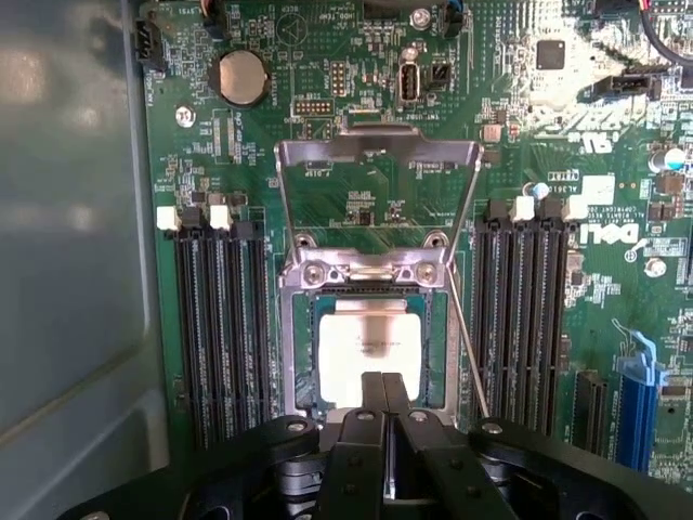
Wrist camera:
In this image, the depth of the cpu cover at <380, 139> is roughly 0.12 m.
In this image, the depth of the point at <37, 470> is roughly 0.12 m.
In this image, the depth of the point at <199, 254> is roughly 0.17 m.
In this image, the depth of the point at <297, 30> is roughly 0.17 m.
